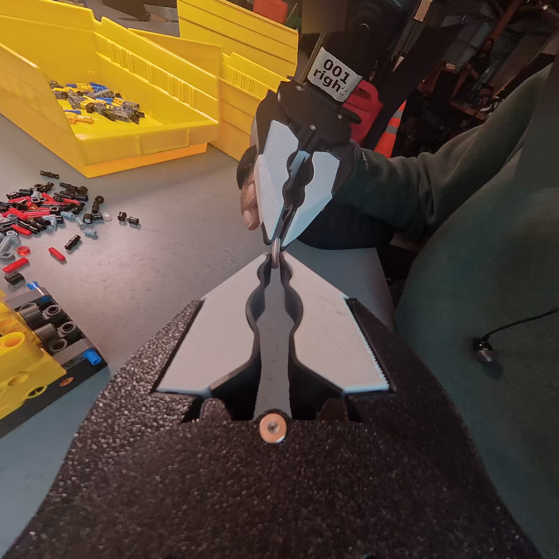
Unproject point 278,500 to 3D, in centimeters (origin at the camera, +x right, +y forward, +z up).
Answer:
(0.0, 4.2, -4.0)

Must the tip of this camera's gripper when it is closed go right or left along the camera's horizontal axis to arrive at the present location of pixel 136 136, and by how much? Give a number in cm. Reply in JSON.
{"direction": "left", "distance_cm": 16.4}

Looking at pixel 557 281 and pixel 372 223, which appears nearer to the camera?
pixel 557 281

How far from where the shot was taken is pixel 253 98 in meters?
0.324

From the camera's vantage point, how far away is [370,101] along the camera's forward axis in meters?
0.973

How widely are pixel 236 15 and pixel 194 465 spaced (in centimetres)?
79.3

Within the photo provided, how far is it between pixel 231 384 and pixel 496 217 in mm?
256

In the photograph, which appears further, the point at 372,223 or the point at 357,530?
the point at 372,223

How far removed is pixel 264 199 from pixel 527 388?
8.21 inches

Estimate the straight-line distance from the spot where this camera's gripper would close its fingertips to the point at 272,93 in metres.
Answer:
0.145

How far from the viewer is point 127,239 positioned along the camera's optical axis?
234mm

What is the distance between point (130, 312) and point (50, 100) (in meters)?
0.207

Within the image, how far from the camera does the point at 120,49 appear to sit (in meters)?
0.381

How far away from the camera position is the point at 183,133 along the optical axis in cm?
31.9

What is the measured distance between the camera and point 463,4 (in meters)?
3.916

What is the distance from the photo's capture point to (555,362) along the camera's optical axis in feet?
0.463

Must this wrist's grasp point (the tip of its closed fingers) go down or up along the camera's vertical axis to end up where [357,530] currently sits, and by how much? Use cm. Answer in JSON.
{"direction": "down", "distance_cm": 5.6}

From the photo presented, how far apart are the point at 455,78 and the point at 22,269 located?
3998 mm

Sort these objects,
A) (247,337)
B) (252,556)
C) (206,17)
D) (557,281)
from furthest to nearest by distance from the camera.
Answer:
(206,17) > (557,281) > (247,337) > (252,556)

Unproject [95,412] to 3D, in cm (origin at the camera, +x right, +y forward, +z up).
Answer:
(-4.8, 6.2, -3.5)

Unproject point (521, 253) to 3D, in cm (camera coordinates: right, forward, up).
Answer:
(18.3, 17.7, 2.0)

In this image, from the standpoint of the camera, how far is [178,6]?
0.521 meters

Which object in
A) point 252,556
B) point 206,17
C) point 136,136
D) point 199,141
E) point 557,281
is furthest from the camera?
point 206,17

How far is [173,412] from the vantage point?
0.058 metres

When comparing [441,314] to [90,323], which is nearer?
[90,323]

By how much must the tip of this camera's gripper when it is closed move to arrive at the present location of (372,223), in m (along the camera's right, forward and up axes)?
(0.142, 0.205, 0.071)

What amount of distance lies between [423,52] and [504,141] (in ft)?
3.683
